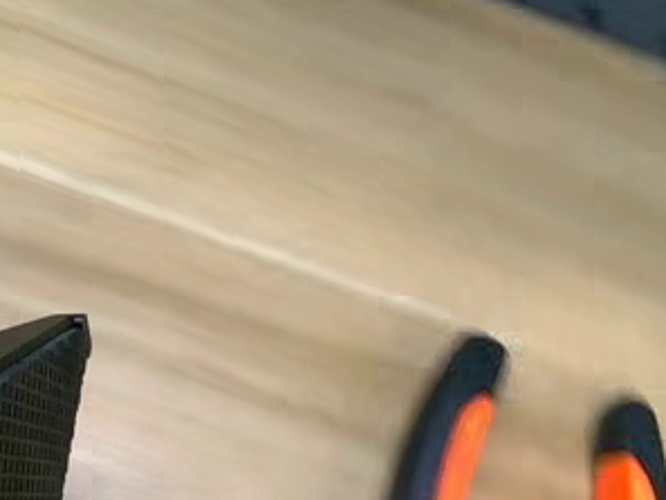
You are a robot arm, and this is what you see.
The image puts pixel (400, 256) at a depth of 20.9 cm.
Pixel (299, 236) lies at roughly 20.4 cm from the camera.
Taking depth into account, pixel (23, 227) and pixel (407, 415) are 9.2 cm apart.
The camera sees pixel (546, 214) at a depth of 22.5 cm.
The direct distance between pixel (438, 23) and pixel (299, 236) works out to 7.9 cm.
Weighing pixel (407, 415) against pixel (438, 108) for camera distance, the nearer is pixel (407, 415).
